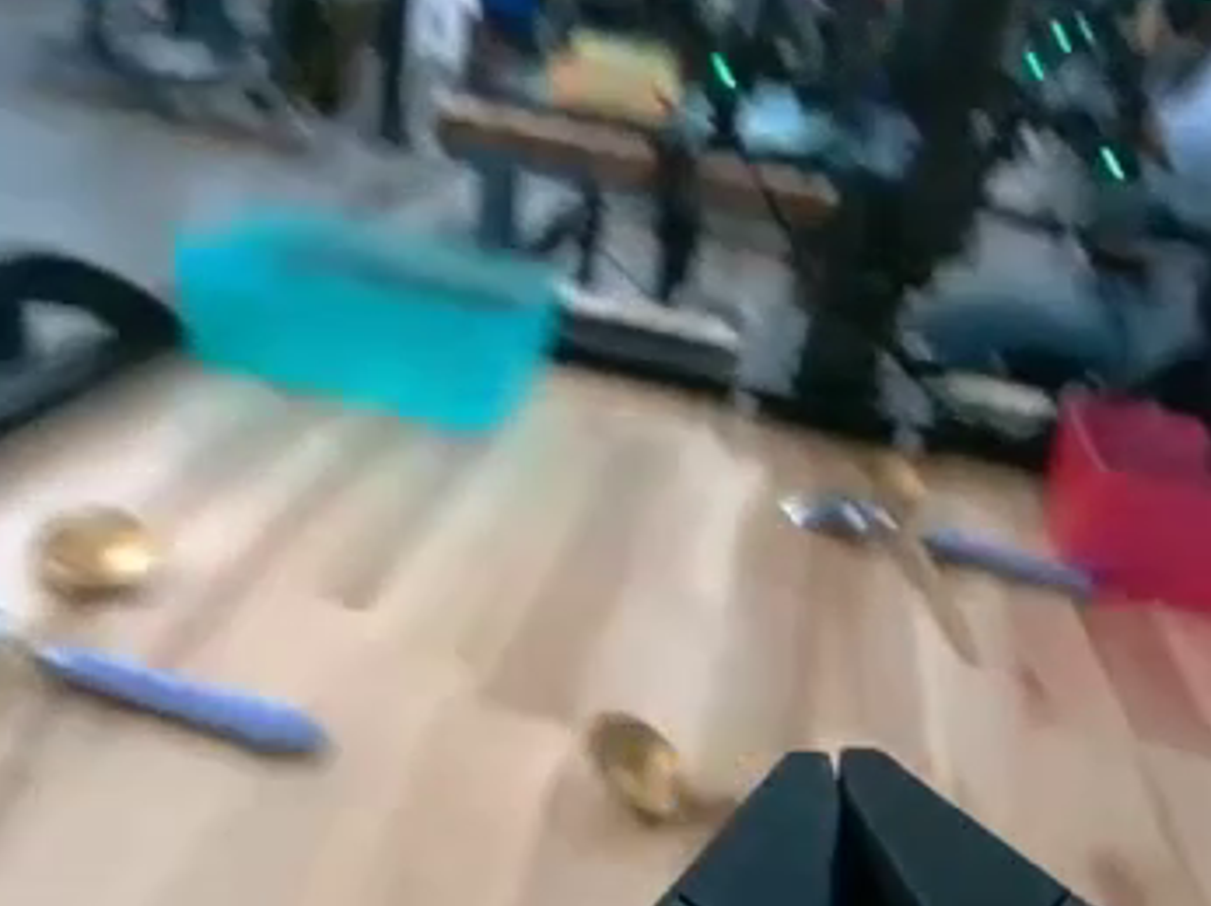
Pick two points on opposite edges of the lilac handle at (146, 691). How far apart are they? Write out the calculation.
True span ≈ 9.7 cm
Edges: (38, 660), (327, 743)
Span in the image = √((327 − 38)² + (743 − 660)²) = 301 px
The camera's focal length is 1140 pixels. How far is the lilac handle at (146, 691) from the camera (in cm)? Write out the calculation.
Depth = focal length × true span / span in the image = 1140 × 9.7 / 301 = 36.7 cm
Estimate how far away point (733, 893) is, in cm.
7.4
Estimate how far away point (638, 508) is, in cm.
57.3
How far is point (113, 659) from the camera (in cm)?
36.7
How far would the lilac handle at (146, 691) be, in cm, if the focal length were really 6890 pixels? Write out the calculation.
Depth = focal length × true span / span in the image = 6890 × 9.7 / 301 = 222.0 cm
